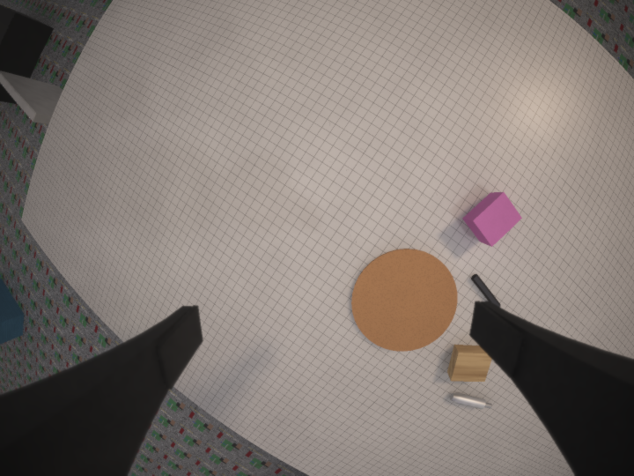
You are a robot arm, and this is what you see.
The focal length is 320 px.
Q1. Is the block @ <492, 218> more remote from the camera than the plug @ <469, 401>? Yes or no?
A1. No.

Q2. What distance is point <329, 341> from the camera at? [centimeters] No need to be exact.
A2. 28

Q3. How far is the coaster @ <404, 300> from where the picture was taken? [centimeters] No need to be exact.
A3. 26

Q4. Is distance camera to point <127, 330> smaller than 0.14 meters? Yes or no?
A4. No.

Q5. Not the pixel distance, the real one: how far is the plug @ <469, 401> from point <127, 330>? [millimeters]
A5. 392

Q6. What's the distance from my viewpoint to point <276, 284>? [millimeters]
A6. 286

